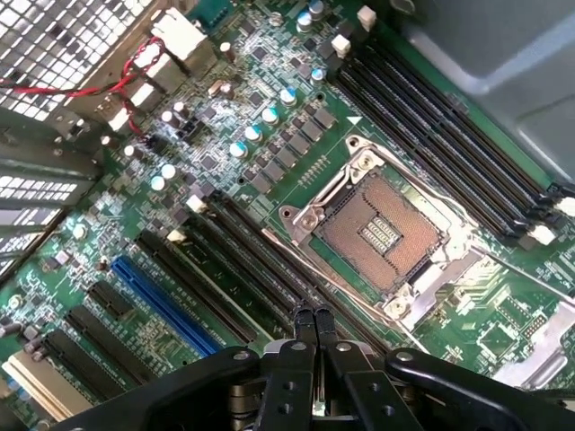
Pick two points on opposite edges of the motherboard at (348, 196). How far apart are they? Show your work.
True span ≈ 28.4 cm
Endpoints: (66, 217), (554, 181)
Span in pixels = √((554 - 66)² + (217 - 181)²) = 489 px
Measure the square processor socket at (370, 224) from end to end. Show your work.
True span ≈ 5.7 cm
Endpoints: (344, 200), (417, 268)
Span in pixels = √((417 - 344)² + (268 - 200)²) = 100 px
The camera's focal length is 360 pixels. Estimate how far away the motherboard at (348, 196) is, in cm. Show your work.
Depth = focal length × true span / span in pixels = 360 × 28.4 / 489 = 20.9 cm
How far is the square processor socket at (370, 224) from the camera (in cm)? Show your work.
Depth = focal length × true span / span in pixels = 360 × 5.7 / 100 = 20.5 cm
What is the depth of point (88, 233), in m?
0.21
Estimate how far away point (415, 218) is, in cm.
20.1
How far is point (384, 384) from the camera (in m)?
0.09
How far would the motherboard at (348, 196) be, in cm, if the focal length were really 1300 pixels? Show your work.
Depth = focal length × true span / span in pixels = 1300 × 28.4 / 489 = 75.5 cm
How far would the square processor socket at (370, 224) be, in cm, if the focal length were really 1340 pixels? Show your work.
Depth = focal length × true span / span in pixels = 1340 × 5.7 / 100 = 76.4 cm
